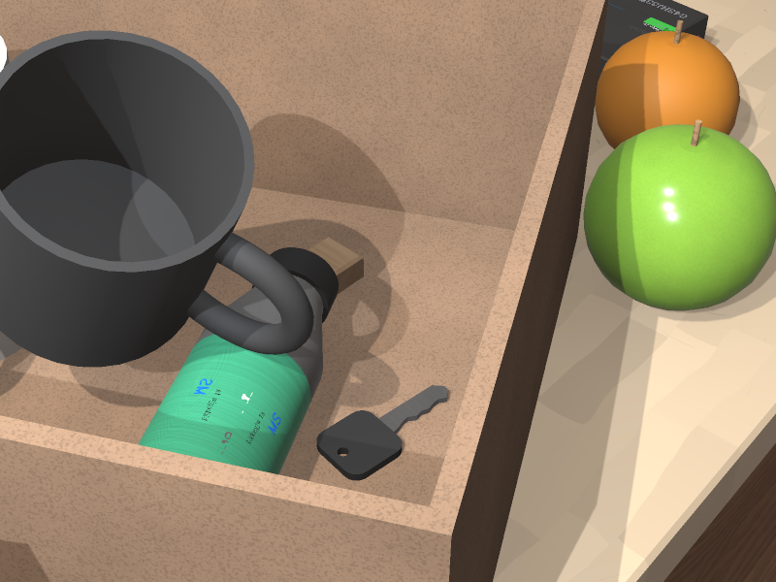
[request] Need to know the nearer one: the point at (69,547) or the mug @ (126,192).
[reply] point at (69,547)
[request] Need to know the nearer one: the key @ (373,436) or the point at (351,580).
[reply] point at (351,580)
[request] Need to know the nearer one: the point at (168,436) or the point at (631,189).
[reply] point at (168,436)
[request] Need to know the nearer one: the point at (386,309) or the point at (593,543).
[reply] point at (593,543)
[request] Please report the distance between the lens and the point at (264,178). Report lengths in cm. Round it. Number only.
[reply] 53
